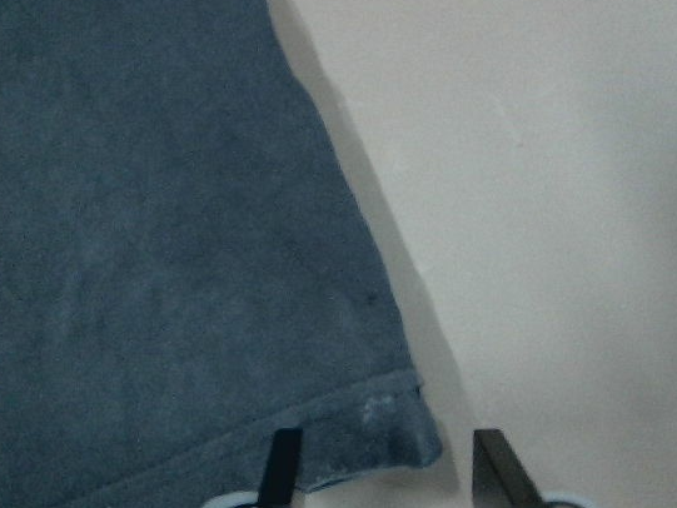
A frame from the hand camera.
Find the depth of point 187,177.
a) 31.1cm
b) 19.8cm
b

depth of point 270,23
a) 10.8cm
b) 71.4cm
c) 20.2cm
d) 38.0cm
c

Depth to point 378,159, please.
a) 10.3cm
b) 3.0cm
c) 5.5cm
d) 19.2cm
d

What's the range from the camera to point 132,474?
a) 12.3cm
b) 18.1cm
b

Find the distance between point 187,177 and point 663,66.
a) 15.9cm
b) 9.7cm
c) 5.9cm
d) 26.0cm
a

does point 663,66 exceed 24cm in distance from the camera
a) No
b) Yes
a

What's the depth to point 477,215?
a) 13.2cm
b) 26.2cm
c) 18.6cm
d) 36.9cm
c

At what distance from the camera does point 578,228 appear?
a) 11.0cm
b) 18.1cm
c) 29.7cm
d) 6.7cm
b

